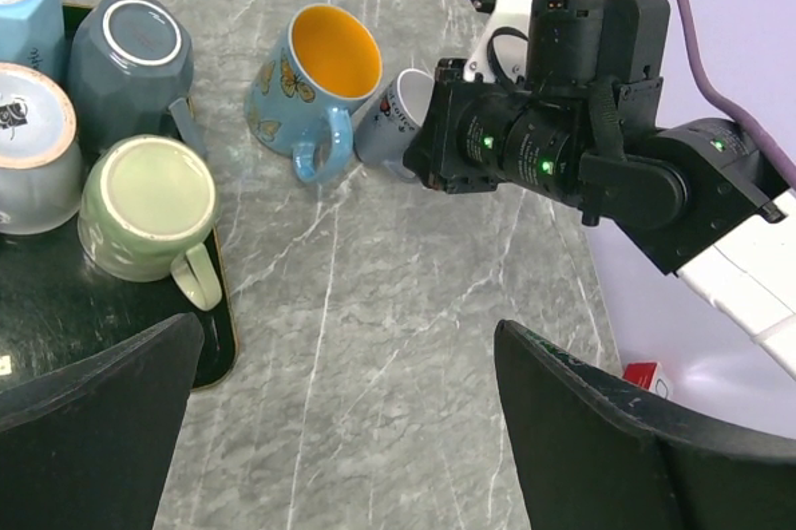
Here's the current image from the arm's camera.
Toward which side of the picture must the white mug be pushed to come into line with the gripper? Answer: Left
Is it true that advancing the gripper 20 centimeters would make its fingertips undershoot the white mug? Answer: Yes
